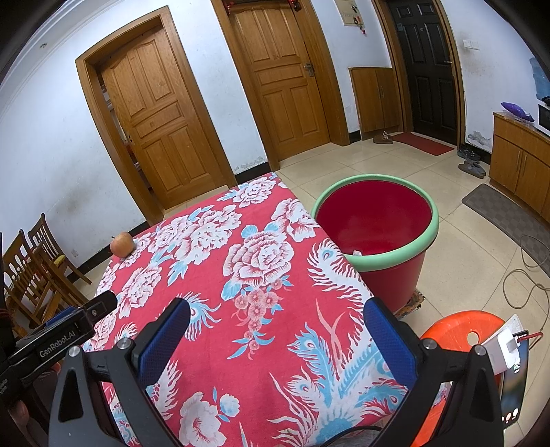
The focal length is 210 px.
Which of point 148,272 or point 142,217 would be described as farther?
point 142,217

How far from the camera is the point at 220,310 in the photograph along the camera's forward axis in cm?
25.9

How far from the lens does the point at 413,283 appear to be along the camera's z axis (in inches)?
14.16

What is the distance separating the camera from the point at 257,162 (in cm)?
192.8

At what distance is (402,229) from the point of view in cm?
42.9

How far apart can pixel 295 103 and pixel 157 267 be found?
86.44 inches

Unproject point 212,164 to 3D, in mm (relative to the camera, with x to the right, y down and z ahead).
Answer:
(-628, -749, 1954)

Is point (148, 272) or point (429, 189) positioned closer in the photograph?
point (148, 272)

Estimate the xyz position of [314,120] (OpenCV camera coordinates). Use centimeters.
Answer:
(43.2, -133.8, 209.7)

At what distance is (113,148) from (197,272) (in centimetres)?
184.3

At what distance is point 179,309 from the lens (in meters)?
0.097

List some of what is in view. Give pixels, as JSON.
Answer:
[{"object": "orange stool", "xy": [461, 330]}, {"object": "white charger", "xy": [505, 347]}]

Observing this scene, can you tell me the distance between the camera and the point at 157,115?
5.067 ft

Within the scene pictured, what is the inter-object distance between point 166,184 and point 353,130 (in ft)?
7.016

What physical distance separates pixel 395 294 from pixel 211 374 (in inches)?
13.33

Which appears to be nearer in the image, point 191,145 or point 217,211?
point 217,211

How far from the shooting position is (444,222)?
2.949 feet

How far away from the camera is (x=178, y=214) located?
21.44 inches
